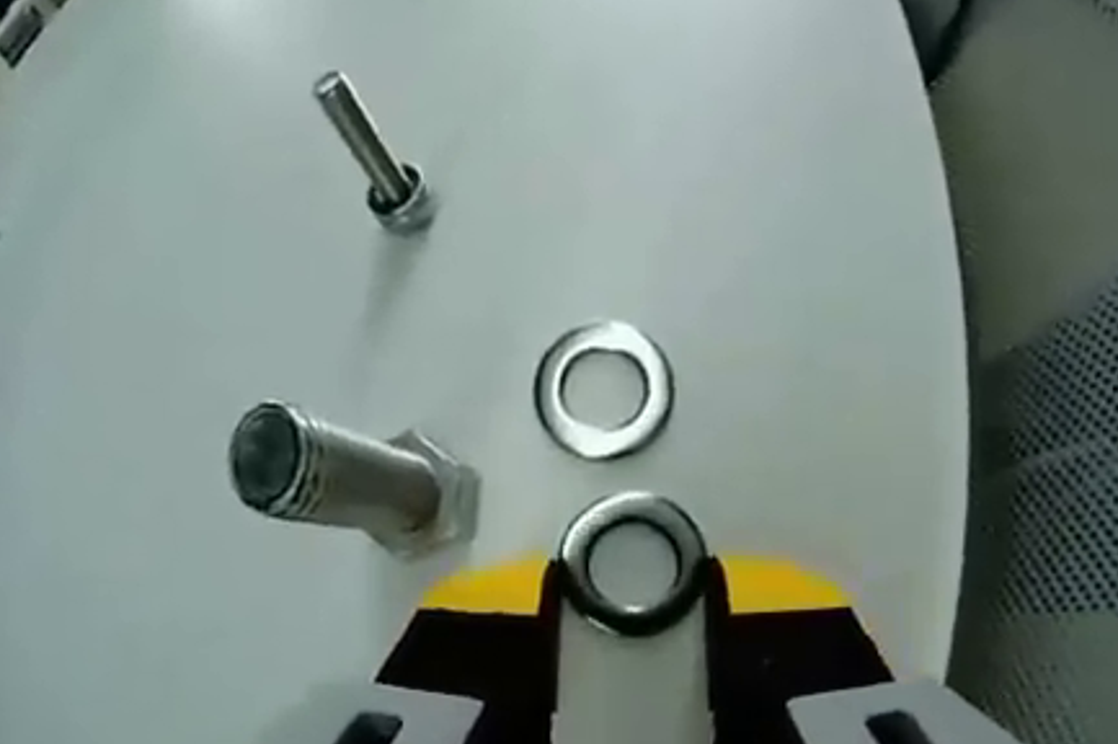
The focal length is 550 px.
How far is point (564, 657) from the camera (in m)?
0.117
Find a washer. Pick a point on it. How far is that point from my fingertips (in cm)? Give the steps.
Where the fingertips would meet: at (609, 522), depth: about 12.4 cm
Washer: at (608, 334), depth: about 14.9 cm
Ahead = object depth - fingertip depth = 14.9 - 12.4 = 2.5 cm
Right of the fingertips: about -0.1 cm
Down from the fingertips: about -4.4 cm
Total distance = sqrt(ahead^2 + right^2 + down^2) = sqrt(2.5^2 + (-0.1)^2 + (-4.4)^2) = 5.1 cm
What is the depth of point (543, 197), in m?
0.170
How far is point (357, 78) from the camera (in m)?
0.202
